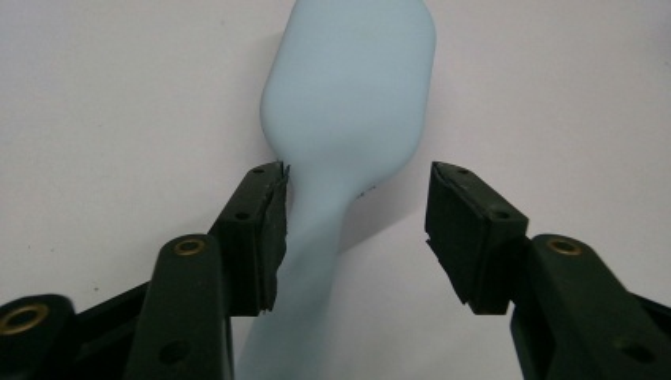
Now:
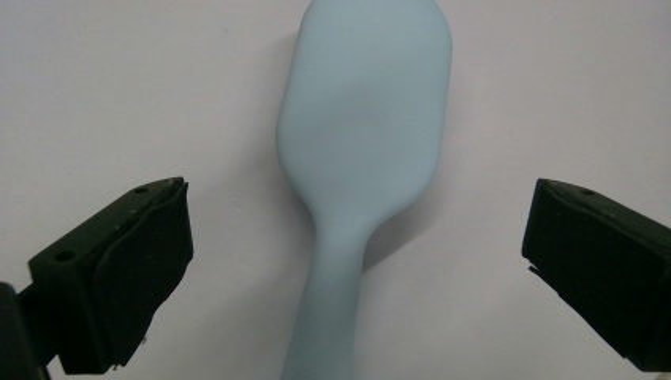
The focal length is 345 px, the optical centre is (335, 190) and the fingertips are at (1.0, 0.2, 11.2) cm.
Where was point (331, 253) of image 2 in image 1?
[312, 216]
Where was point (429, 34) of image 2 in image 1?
[413, 23]
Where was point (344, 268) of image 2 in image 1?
[324, 232]
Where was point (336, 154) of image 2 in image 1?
[320, 121]
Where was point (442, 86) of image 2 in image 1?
[425, 69]
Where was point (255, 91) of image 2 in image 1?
[243, 78]
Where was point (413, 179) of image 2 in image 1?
[395, 149]
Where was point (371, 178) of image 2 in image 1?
[353, 145]
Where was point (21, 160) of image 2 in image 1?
out of view
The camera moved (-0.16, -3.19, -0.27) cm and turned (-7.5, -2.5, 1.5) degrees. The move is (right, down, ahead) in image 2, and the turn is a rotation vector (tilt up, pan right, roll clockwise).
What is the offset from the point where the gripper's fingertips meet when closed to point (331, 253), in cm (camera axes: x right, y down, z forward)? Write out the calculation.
Same point in image 1: (312, 216)
Lens distortion: small
Without the rotation = (312, 216) rotated by (7.5, 2.5, -1.5) degrees = (327, 171)
Shift in y = 171 - 253 = -82 px
Pixels from centre = 171 - 190 = -19 px
Depth = (focal length * move down - pixels from centre * move ahead) / shift = (345 * (-3.19) - (-19) * (-0.27)) / (-82) = (-1100.55 - 5.13) / (-82) = -1105.68 / (-82) = 13.5 cm
Right of the camera = (x - centre x) * depth / focal length = (331 - 335) * 13.5 / 345 = -0.2 cm
Down from the camera = (y - centre y) * depth / focal length = (253 - 190) * 13.5 / 345 = 2.5 cm
From the fingertips = (right, down, depth) - fingertips = (-0.2, 2.5, 13.5) - (1.0, 0.2, 11.2) = (-1.2, 2.3, 2.3) cm
Would closing now pinch that exact spot? no
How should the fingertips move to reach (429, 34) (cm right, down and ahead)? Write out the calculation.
Same point in image 1: (413, 23)
Lens distortion: small
Without the rotation = (413, 23) rotated by (7.5, 2.5, -1.5) degrees = (430, -42)
Shift in y = -42 - 34 = -76 px
Pixels from centre = -42 - 190 = -232 px
Depth = (focal length * move down - pixels from centre * move ahead) / shift = (345 * (-3.19) - (-232) * (-0.27)) / (-76) = (-1100.55 - 62.64) / (-76) = -1163.19 / (-76) = 15.3 cm
Right of the camera = (x - centre x) * depth / focal length = (429 - 335) * 15.3 / 345 = 4.2 cm
Down from the camera = (y - centre y) * depth / focal length = (34 - 190) * 15.3 / 345 = -6.9 cm
From the fingertips = (right, down, depth) - fingertips = (4.2, -6.9, 15.3) - (1.0, 0.2, 11.2) = (3.2, -7.1, 4.1) cm
Would closing now pinch that exact spot? no
